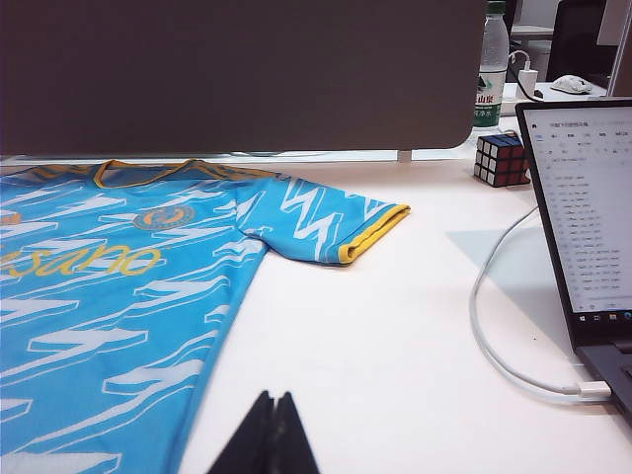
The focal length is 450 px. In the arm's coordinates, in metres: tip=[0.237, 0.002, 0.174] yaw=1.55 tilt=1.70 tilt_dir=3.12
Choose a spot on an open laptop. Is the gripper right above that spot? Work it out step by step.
Open laptop: pixel (583, 216)
Where the gripper would land: below the picture
Error right in the picture ≈ 0.202 m
Error up in the picture ≈ 0.253 m
Picture right, in the arm's axes = (cos(yaw), sin(yaw)) = (cos(1.55), sin(1.55)) = (0.021, 1.000)
Picture up, in the arm's axes = (-sin(yaw), cos(yaw)) = (-1.000, 0.021)
Move = error right × picture right + error up × picture up = 0.202 × (0.021, 1.000) + 0.253 × (-1.000, 0.021) = (-0.249, 0.207) m
New position = tip + move = (0.237, 0.002) + (-0.249, 0.207) = (-0.012, 0.209) m
Length of the move = √((-0.249)² + 0.207²) = 0.324 m
Lined up (within 0.02 m)? 0.324 ≥ 0.02, so no
